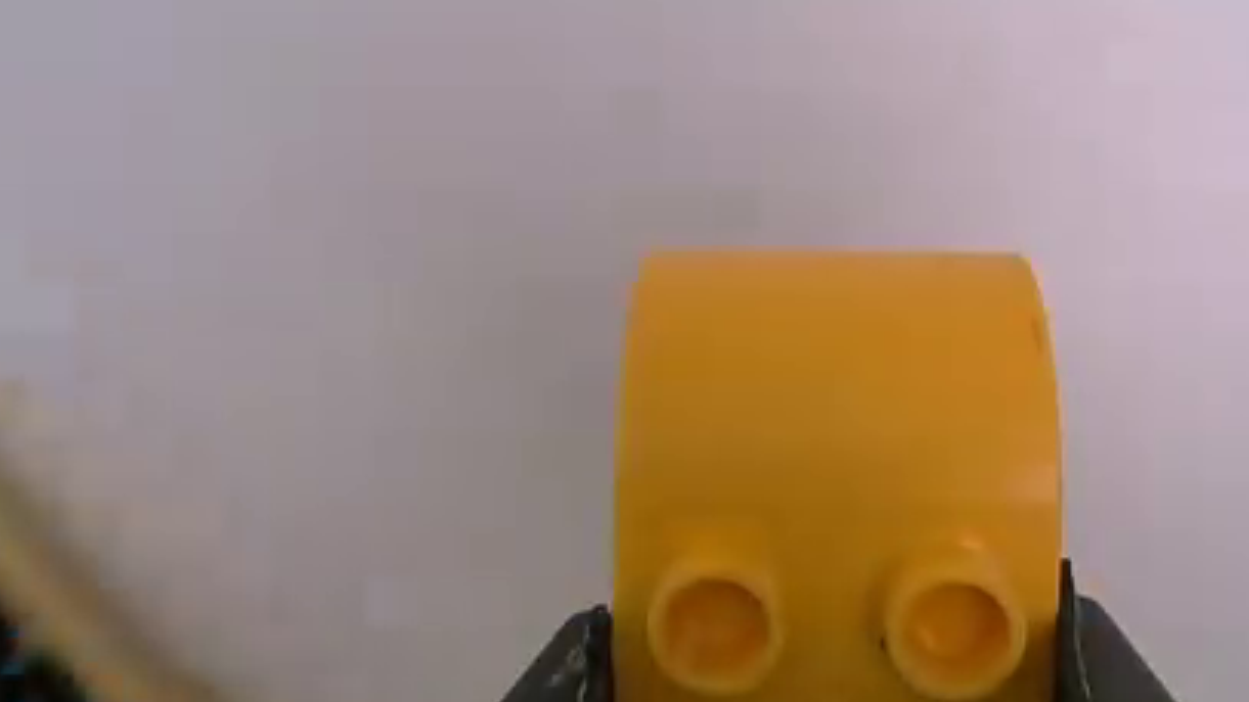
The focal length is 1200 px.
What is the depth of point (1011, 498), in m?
0.08
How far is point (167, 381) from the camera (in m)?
0.17
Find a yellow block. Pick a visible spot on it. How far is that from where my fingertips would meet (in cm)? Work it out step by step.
Where the fingertips would meet: pixel (793, 678), depth ≈ 9.5 cm
Yellow block: pixel (839, 430), depth ≈ 8.2 cm
Forward = object depth - fingertip depth = 8.2 - 9.5 = -1.3 cm
Right of the fingertips ≈ 0.3 cm
Down from the fingertips ≈ -2.2 cm
Total distance = √(forward² + right² + down²) = √((-1.3)² + 0.3² + (-2.2)²) = 2.6 cm
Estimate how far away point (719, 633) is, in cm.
8.1
